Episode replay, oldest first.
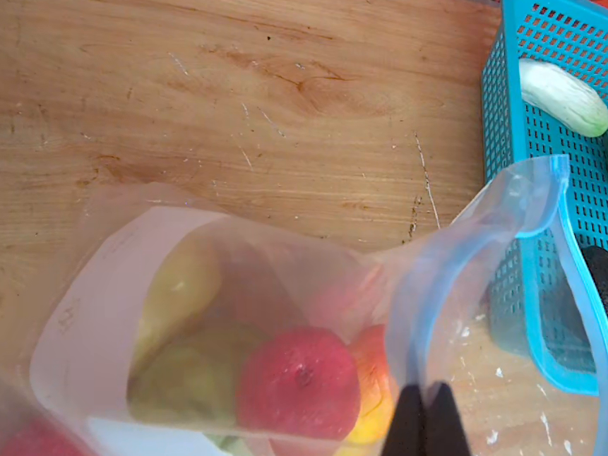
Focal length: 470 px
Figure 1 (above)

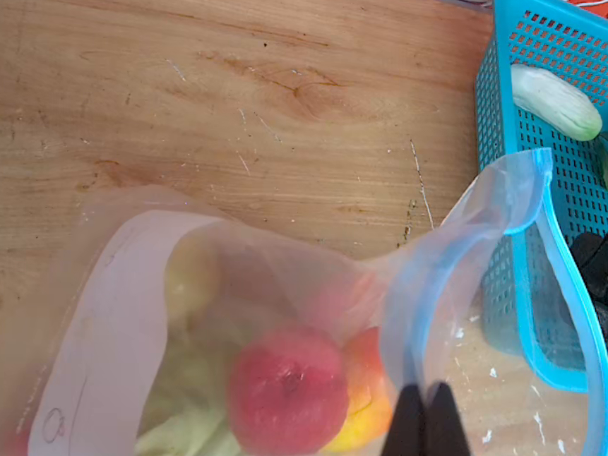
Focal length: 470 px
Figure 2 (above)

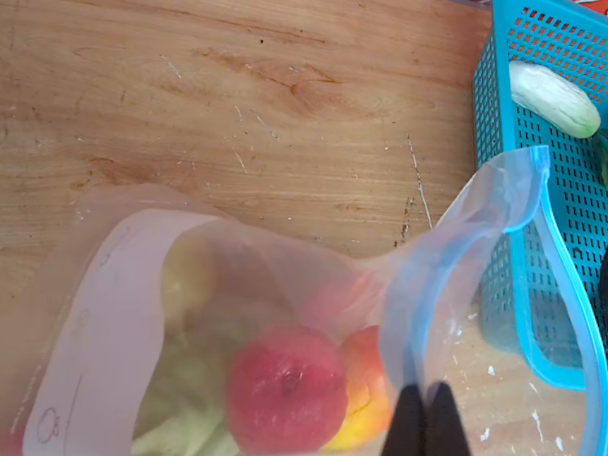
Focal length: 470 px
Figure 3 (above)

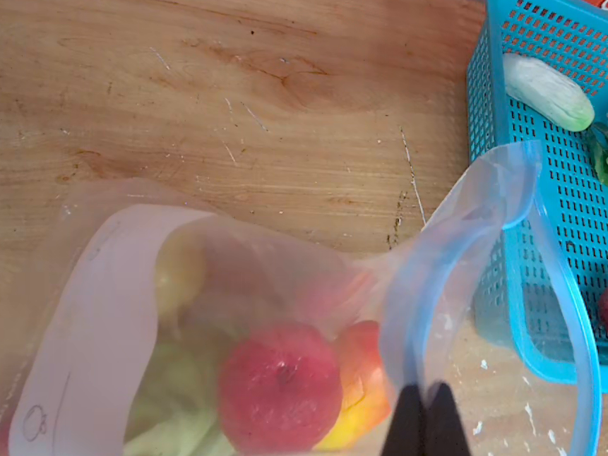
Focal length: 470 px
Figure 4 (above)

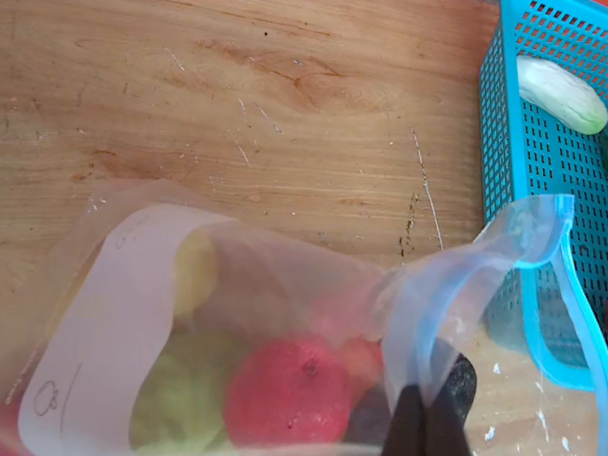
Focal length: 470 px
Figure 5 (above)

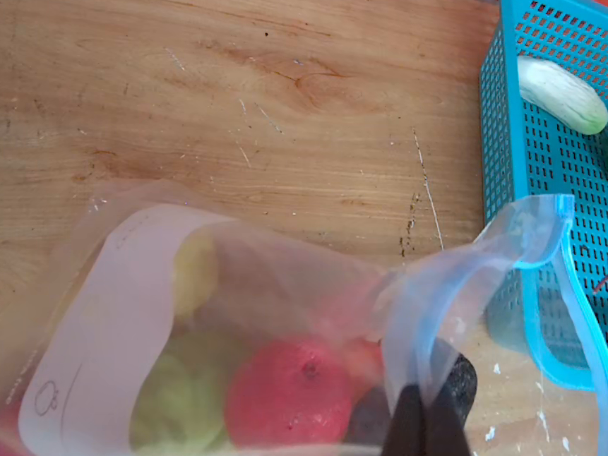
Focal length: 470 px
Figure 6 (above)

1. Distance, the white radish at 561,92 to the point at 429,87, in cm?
14.6
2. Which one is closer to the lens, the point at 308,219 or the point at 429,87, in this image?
point at 308,219
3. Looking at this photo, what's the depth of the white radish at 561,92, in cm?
45.4
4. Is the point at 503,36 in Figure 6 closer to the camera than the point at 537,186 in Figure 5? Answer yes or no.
yes
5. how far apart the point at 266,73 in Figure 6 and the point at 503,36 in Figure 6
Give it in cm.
21.6
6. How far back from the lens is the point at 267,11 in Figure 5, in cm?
45.5
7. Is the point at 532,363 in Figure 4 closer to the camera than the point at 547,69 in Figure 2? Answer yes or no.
yes
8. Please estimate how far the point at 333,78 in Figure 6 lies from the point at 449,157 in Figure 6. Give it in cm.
13.5
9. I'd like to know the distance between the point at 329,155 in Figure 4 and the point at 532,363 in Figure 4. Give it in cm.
22.9
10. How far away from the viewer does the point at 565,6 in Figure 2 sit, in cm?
42.6
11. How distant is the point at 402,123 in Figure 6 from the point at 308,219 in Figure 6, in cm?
13.3
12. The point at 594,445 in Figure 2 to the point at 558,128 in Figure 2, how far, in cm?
44.8
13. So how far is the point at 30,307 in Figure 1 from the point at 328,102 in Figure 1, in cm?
25.3
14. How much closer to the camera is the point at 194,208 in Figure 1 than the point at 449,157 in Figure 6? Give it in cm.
6.1
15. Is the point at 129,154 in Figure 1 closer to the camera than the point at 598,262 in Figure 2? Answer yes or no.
no
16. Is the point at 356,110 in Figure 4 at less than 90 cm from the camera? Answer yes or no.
yes
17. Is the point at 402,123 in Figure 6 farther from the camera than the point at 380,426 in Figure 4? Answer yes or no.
yes
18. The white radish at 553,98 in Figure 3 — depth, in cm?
46.4
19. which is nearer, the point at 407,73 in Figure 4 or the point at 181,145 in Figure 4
point at 181,145 in Figure 4
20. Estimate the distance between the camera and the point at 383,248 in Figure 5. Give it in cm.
41.0
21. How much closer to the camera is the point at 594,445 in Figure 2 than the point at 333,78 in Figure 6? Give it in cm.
31.8
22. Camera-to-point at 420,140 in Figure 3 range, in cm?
46.0
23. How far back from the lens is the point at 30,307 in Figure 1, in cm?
35.4
